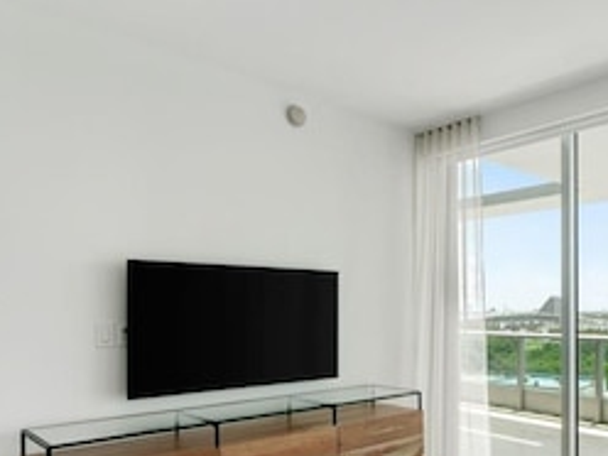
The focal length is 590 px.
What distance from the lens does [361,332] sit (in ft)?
13.5

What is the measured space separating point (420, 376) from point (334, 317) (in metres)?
0.84

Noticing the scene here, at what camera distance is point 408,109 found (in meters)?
4.11

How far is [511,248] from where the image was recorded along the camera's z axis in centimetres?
397

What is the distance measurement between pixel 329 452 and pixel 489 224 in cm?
190

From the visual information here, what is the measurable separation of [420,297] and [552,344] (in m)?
1.04

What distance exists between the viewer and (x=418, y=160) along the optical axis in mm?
4454

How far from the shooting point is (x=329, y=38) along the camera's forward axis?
3.17 m

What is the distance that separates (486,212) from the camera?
13.3ft

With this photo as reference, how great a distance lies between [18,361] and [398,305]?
7.66 ft

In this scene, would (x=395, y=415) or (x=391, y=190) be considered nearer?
(x=395, y=415)

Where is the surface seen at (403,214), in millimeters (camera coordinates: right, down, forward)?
(779, -88, 4428)

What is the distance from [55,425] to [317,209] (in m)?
1.87

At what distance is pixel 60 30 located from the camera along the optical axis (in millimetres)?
3307

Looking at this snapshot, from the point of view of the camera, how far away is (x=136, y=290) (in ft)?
10.6

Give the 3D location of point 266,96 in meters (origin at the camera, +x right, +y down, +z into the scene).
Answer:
(-0.16, -0.76, 3.86)

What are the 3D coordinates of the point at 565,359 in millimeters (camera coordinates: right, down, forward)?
(1681, 840, 3464)

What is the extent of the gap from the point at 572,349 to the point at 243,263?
2099 mm

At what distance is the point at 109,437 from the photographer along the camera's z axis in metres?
2.97
